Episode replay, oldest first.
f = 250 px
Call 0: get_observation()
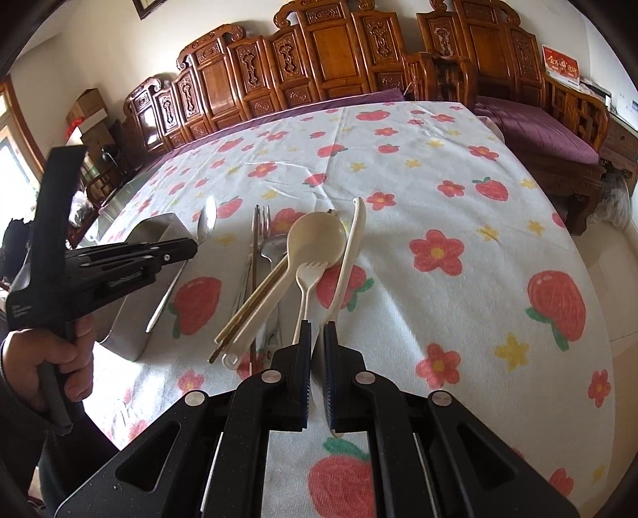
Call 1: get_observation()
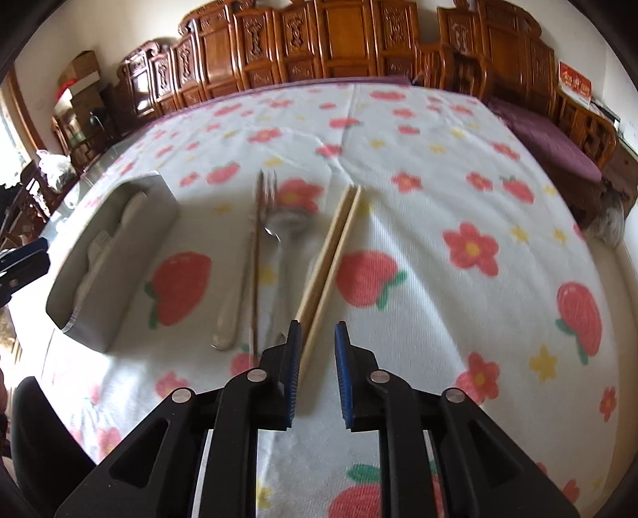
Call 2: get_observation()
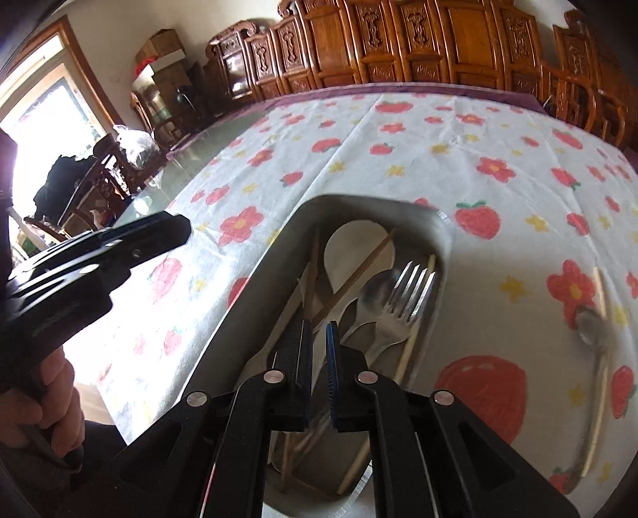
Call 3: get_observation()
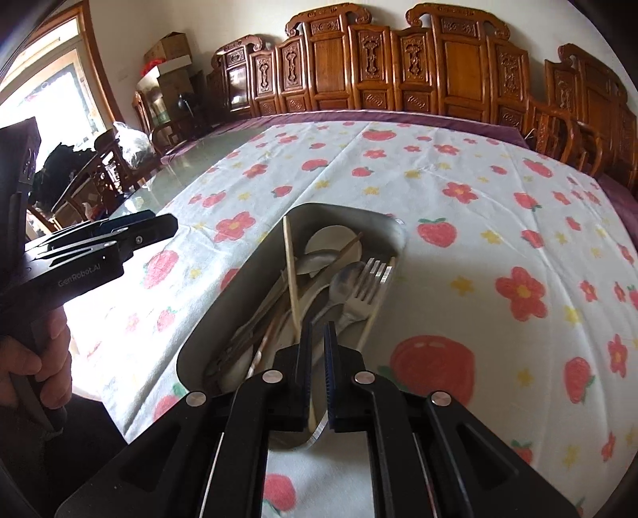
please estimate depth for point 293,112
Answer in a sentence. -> The estimated depth of point 293,112 from the camera is 128.2 centimetres.
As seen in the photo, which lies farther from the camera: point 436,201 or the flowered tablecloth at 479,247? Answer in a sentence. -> Out of point 436,201 and the flowered tablecloth at 479,247, the one further from the camera is point 436,201.
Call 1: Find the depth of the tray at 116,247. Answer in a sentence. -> Looking through the camera, the tray at 116,247 is about 17.2 centimetres away.
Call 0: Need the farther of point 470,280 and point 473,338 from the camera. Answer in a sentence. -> Depth comparison of point 470,280 and point 473,338: the farther is point 470,280.
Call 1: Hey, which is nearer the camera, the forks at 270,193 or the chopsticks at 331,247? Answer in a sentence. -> Depth-wise, of the forks at 270,193 and the chopsticks at 331,247, the nearer is the chopsticks.
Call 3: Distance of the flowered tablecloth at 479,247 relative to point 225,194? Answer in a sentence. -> The 3D distance between point 225,194 and the flowered tablecloth at 479,247 comes to 41.8 centimetres.
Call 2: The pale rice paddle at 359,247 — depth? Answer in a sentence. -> Looking through the camera, the pale rice paddle at 359,247 is about 19.0 centimetres away.
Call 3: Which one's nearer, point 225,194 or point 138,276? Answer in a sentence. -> Out of point 225,194 and point 138,276, closest to the camera is point 138,276.
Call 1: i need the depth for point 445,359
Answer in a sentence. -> From where the picture was taken, point 445,359 is about 13.5 centimetres away.
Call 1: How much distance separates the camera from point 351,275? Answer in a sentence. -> Seen from the camera, point 351,275 lies at a depth of 18.1 centimetres.
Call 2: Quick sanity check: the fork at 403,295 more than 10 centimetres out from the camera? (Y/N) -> Y
